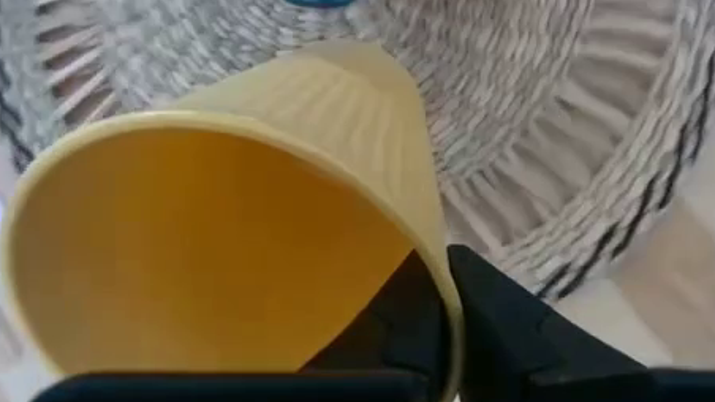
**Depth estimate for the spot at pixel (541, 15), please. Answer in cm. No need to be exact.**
22

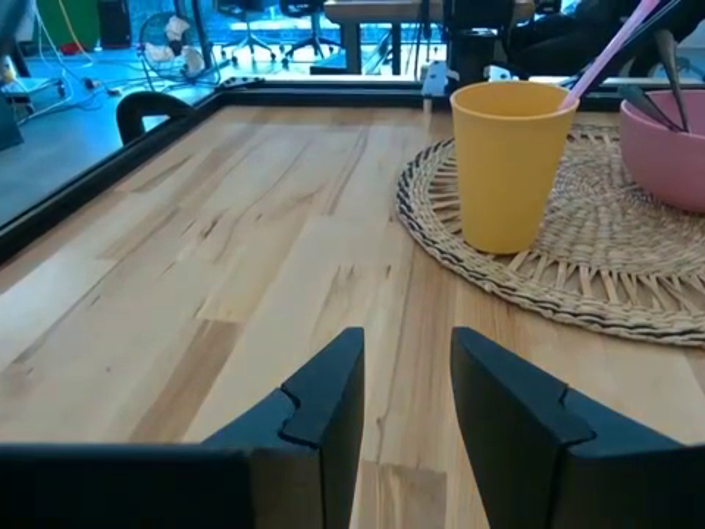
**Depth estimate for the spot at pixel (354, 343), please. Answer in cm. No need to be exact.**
10

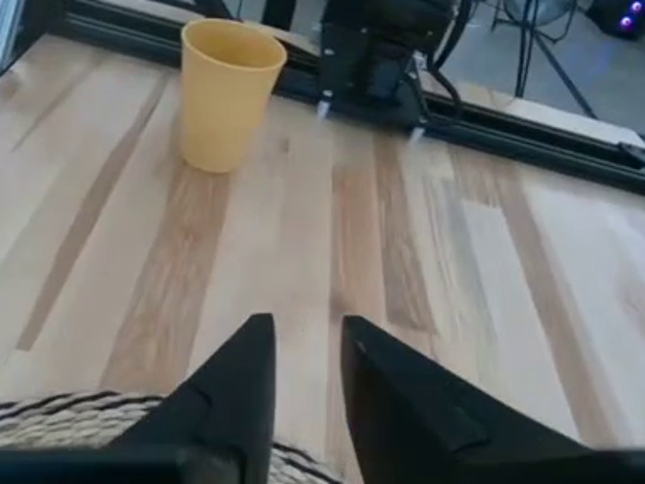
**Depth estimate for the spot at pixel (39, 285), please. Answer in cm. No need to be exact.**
33

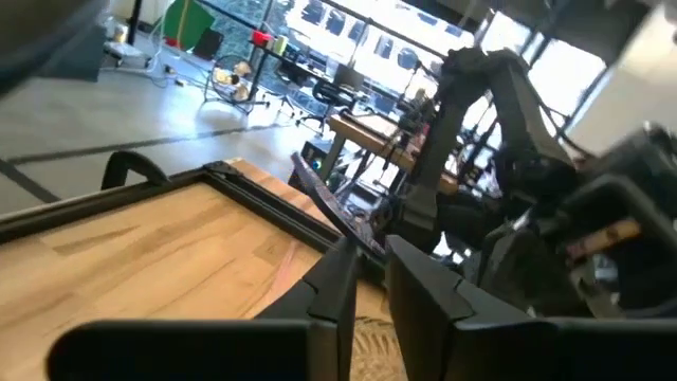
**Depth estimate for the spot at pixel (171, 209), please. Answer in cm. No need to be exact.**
55

